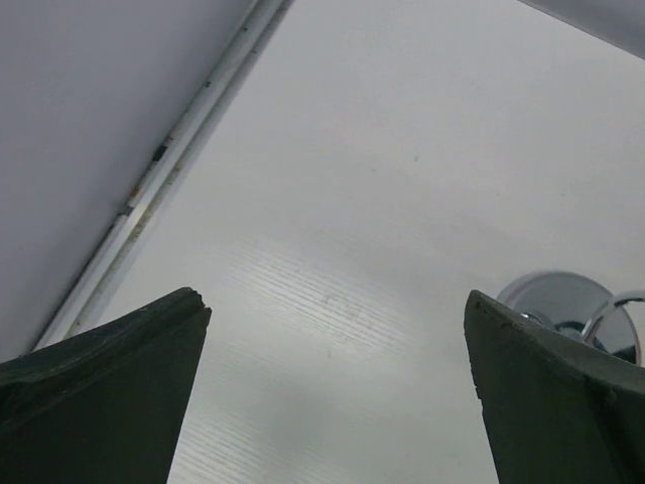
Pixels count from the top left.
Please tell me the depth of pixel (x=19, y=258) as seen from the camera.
Close to 0.356m.
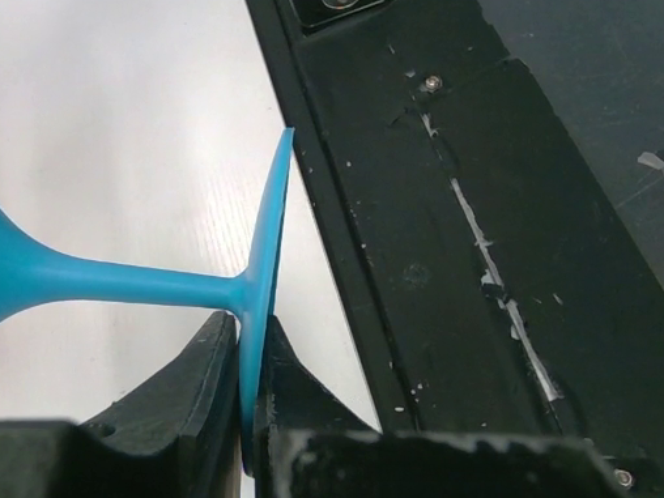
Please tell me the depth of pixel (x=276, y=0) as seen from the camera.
Close to 0.441m.
